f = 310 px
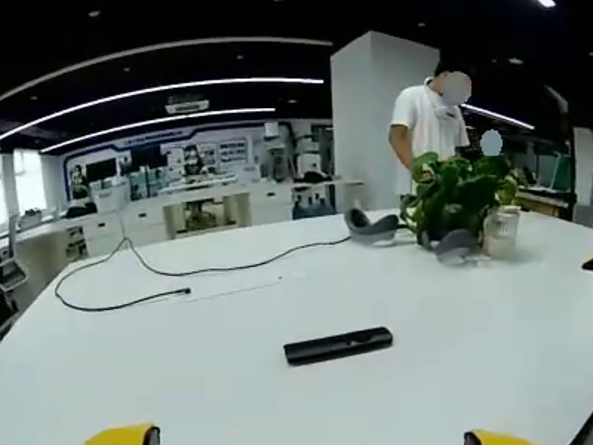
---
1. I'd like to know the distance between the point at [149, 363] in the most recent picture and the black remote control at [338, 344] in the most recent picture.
11.0 inches.
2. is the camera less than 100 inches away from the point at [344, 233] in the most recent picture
Yes.
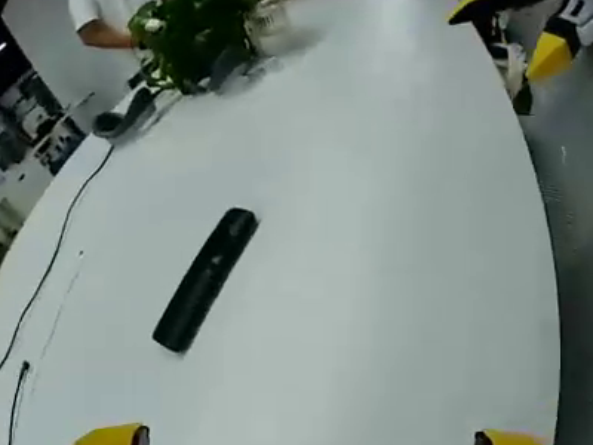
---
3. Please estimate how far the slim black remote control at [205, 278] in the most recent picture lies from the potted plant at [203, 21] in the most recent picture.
22.9 inches.
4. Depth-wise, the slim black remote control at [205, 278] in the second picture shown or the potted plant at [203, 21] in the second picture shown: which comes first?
The slim black remote control.
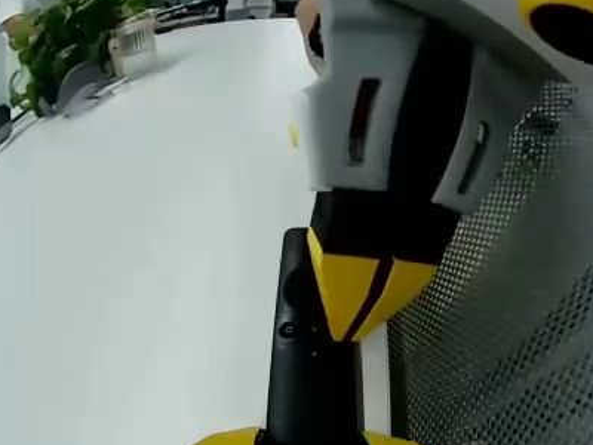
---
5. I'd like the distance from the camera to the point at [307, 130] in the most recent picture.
3.6 inches.
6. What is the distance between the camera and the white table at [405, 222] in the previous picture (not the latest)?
10.2 inches.
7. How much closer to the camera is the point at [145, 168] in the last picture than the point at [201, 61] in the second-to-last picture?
13.3 inches.
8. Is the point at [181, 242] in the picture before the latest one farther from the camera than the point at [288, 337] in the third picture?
Yes.
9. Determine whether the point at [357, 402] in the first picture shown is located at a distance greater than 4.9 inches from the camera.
Yes.
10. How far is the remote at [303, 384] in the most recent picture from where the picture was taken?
4.8 inches.
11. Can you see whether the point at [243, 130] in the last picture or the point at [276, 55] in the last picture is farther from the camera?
The point at [276, 55] in the last picture.
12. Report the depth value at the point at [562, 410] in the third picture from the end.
8.2 inches.
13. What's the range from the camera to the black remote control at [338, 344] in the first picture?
15.6 inches.
